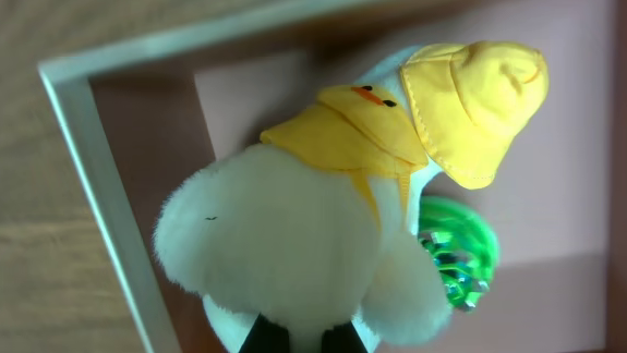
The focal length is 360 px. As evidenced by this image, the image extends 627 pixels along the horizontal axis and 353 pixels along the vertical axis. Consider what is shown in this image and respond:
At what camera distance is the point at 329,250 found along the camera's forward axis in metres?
0.080

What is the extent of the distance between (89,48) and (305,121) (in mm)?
142

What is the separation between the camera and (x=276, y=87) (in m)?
0.170

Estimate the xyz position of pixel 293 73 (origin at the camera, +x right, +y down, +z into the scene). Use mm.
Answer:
(-9, -48, 168)

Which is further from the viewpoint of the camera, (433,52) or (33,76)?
(33,76)

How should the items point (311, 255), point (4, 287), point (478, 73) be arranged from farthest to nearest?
point (4, 287) → point (478, 73) → point (311, 255)

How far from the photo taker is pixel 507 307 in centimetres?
19.1

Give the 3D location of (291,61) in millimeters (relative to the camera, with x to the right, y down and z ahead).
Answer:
(-10, -54, 166)

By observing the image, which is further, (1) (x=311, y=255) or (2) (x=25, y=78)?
(2) (x=25, y=78)

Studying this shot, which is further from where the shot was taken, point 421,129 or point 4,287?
point 4,287

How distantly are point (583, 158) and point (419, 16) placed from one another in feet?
0.336

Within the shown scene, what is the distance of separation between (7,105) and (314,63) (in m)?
0.166

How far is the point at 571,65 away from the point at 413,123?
106 millimetres

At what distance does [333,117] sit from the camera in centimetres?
9.9

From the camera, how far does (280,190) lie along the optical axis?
86mm

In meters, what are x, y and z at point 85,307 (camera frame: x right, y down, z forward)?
(-0.144, 0.083, 0.217)

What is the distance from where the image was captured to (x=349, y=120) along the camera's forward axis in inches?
3.83

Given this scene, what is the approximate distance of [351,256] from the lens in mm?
80

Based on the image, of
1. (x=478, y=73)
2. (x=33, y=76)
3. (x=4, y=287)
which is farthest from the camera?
(x=4, y=287)

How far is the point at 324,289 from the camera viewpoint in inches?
2.98

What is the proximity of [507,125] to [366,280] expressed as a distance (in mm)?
64

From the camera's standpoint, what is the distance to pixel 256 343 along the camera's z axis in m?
0.065

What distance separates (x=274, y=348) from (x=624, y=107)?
181mm
